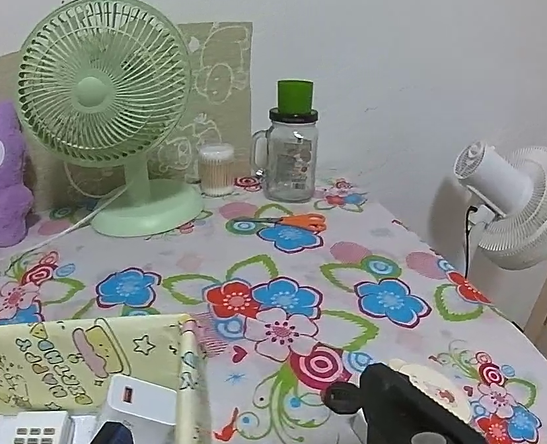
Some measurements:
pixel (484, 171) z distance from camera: 28.1 in
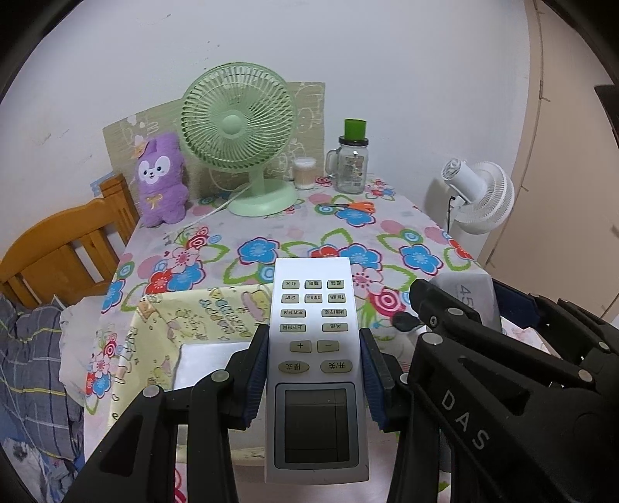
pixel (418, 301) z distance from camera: 4.8 in
